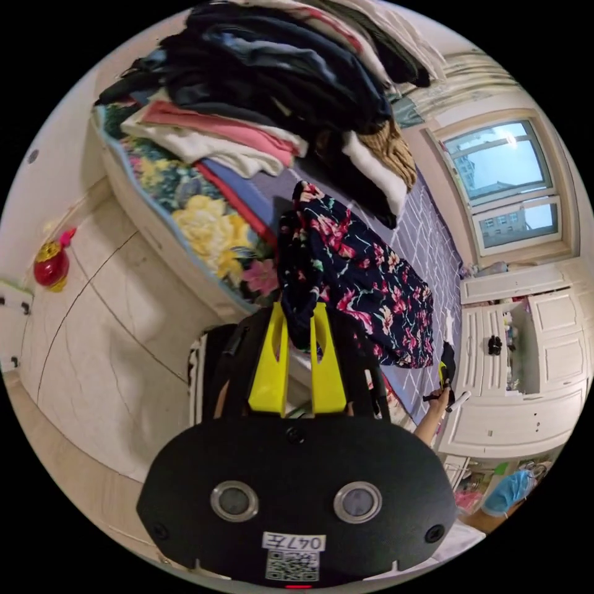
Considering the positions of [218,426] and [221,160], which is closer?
[218,426]

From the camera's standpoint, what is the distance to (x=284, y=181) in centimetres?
27.6

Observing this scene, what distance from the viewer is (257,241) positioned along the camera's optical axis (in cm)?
24.4

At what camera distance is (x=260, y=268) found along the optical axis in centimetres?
24.6

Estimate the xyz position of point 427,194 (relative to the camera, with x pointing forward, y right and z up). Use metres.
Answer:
(1.341, 1.370, 1.137)

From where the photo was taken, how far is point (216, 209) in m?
0.215

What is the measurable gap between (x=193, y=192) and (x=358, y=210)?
0.379 m

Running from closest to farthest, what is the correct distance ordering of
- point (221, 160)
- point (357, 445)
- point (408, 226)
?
point (357, 445)
point (221, 160)
point (408, 226)

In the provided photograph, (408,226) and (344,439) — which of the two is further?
(408,226)

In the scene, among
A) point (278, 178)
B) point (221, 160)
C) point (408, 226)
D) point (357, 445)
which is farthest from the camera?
point (408, 226)

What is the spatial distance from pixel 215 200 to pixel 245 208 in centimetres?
4.8

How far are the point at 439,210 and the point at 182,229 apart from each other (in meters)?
2.311

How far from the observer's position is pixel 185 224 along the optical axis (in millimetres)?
196

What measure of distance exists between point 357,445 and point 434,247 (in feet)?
4.835

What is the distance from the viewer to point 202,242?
20.8 cm

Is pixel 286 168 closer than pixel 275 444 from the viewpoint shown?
No

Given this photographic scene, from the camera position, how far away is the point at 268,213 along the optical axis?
0.827ft

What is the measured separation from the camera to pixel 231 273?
0.747 ft

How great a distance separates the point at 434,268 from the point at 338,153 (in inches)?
41.59

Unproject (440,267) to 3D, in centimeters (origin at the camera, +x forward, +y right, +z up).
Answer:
(108.9, 112.1, 26.6)

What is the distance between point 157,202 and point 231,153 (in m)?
0.137

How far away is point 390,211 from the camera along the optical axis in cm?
39.1

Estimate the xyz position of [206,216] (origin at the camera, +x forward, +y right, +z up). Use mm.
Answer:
(209, -129, 119)
